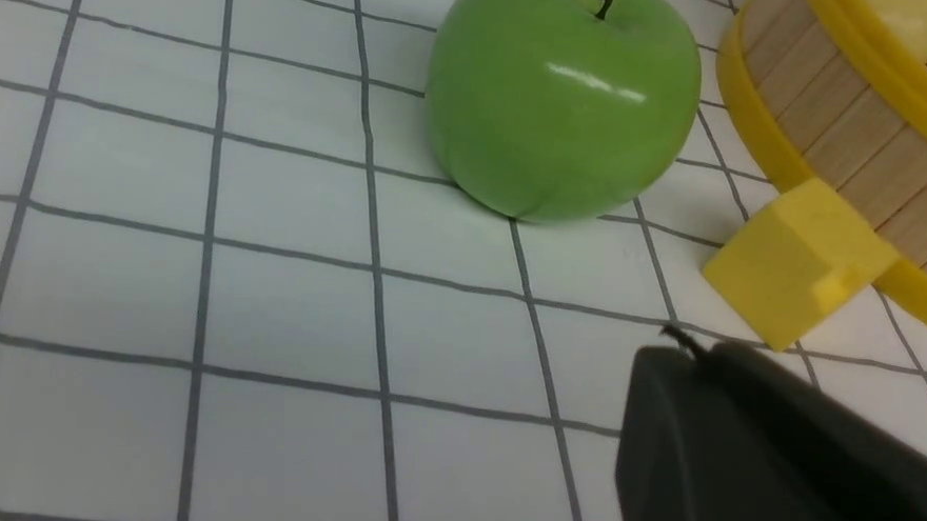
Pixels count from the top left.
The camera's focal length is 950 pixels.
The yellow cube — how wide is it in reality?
0.05 meters
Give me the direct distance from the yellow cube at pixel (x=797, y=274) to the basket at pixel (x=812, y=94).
0.09 meters
